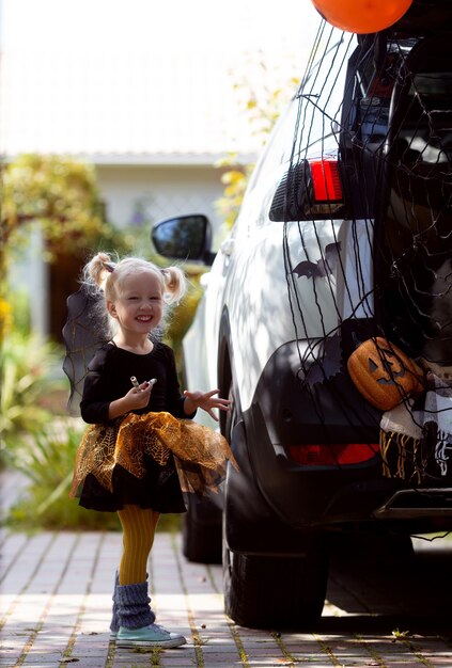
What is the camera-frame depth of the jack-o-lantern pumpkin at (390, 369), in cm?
673.3
